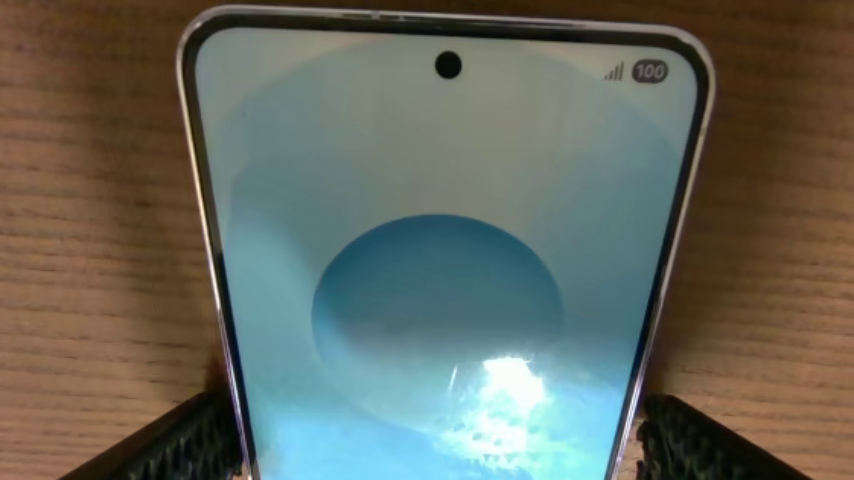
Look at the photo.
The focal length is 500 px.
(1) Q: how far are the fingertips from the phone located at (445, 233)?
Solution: ~4.1 centimeters
